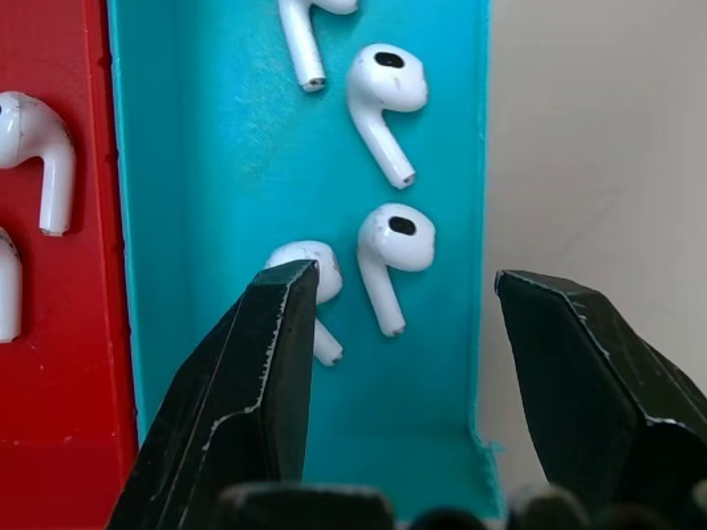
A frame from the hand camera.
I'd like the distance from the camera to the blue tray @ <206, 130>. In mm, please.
Approximately 132 millimetres.

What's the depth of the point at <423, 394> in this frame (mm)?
About 138 millimetres from the camera.

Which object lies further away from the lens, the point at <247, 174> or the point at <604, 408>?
I think the point at <247, 174>.

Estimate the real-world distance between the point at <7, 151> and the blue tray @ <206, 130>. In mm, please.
~44 millimetres

